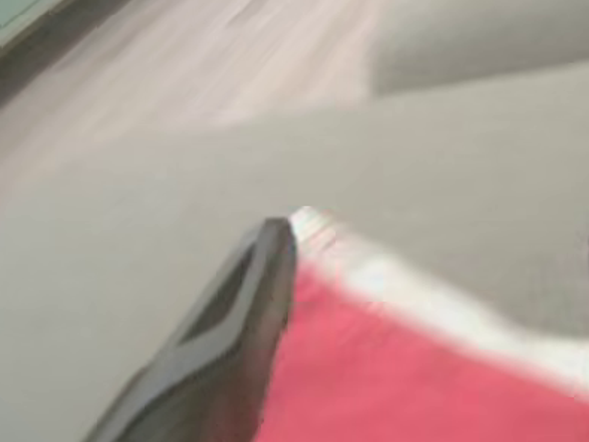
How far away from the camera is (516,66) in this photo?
0.527m

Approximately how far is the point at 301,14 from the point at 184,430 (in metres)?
1.771

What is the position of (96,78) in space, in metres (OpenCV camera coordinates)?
(-0.539, -0.399, 2.156)

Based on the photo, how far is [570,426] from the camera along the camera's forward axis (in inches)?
7.36

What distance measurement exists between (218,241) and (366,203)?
8.0 cm

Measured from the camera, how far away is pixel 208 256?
0.364 meters

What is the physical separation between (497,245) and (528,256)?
0.60 inches

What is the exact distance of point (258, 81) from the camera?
5.133 ft

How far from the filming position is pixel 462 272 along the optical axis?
0.259 meters

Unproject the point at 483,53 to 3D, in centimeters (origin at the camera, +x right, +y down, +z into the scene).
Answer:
(14.3, -12.8, 54.0)

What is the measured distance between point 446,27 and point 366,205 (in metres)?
0.283

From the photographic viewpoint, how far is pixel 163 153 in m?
0.522

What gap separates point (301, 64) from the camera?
153.1 cm

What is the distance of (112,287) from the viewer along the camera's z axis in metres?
0.391

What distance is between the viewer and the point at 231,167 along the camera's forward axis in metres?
0.440

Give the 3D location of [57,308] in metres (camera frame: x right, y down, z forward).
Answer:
(-0.118, 0.044, 0.405)
